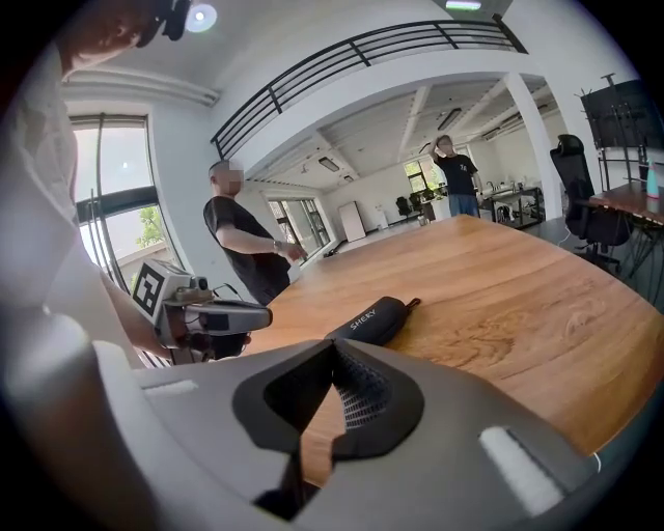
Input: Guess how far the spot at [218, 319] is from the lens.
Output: roughly 14.6 cm
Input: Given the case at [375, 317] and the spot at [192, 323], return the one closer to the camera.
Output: the spot at [192, 323]
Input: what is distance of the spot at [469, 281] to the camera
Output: roughly 25.3 cm
